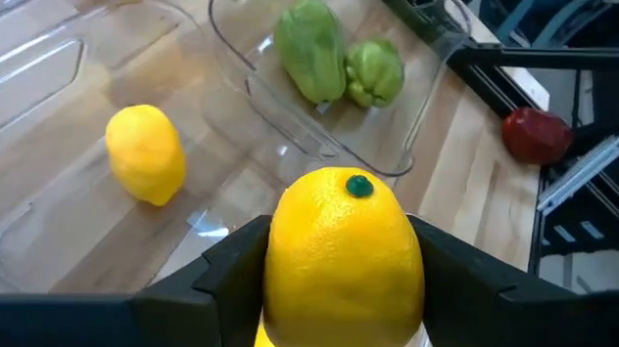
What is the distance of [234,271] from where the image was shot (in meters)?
0.069

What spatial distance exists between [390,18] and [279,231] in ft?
1.485

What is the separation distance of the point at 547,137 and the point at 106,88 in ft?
1.706

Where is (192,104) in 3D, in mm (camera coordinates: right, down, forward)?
(-101, -60, 275)

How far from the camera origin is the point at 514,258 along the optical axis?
1.325ft

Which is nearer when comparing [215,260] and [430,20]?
[215,260]

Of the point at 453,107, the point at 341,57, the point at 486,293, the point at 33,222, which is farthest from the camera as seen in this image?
the point at 453,107

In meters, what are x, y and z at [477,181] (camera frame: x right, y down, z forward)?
(0.223, 0.011, 0.418)

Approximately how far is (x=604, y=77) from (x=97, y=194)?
62.4 centimetres

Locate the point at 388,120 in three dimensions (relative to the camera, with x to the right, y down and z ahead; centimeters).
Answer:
(9.4, -6.3, 37.9)

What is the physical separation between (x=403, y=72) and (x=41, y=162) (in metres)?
0.321

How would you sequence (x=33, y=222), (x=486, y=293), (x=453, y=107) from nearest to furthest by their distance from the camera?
(x=486, y=293), (x=33, y=222), (x=453, y=107)

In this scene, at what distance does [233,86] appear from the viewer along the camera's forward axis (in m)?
0.300

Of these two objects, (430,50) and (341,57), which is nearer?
(341,57)

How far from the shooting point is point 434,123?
0.418 metres

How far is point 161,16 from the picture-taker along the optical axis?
11.39 inches

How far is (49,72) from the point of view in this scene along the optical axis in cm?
23.3

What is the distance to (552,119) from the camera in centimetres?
43.6

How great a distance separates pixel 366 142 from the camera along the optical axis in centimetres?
35.2

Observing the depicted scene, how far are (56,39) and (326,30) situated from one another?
0.719 feet

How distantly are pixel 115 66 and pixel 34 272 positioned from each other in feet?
0.526

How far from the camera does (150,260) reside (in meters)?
0.221
